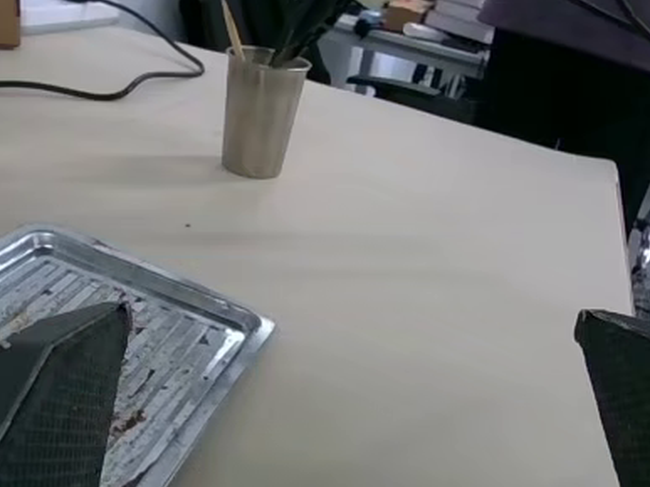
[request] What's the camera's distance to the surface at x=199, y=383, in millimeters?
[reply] I'd estimate 271 mm.
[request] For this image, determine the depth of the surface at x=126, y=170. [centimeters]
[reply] Roughly 46.9 cm.
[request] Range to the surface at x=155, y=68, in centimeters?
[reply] About 75.7 cm.
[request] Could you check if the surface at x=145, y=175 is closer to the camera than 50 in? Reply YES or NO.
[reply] YES
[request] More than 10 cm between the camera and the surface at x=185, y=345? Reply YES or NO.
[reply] YES
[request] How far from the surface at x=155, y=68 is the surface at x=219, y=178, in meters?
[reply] 0.331 m or so.
